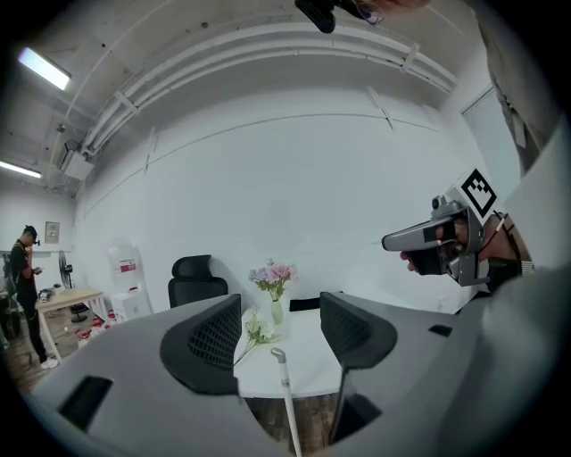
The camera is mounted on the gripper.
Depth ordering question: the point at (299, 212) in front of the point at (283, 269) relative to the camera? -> no
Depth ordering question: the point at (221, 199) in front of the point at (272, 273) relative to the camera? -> no
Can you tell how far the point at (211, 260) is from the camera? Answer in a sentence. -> Seen from the camera, the point at (211, 260) lies at a depth of 89.3 centimeters.
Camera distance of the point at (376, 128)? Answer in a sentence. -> The point at (376, 128) lies at roughly 88.5 centimeters from the camera.
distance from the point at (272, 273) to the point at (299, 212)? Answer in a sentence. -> Going straight from the point at (272, 273) to the point at (299, 212) covers 45.1 centimeters.
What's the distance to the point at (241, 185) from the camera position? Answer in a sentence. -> From where the picture was taken, the point at (241, 185) is about 91.5 centimeters away.
